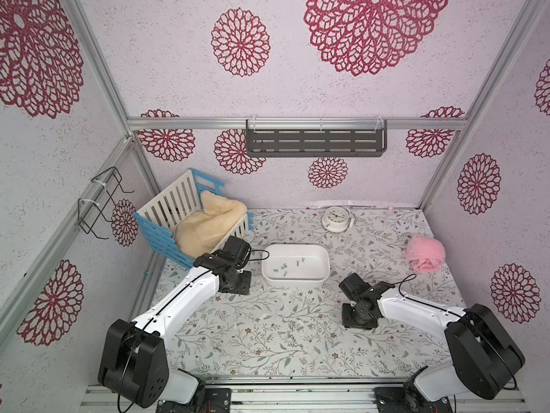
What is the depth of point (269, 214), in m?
1.230
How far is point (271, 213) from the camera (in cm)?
123.6
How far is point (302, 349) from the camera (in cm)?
85.1
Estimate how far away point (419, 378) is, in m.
0.640
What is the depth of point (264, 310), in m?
0.934
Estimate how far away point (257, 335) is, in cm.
88.0
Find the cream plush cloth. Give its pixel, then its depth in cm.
(219, 213), 111.7 cm
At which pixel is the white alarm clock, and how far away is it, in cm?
(336, 219), 115.1 cm
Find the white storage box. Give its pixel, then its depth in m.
(285, 262), 1.053 m
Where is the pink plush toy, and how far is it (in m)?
(425, 254), 0.968 m
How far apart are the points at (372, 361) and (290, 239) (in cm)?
53.9
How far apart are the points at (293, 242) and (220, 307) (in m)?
0.390
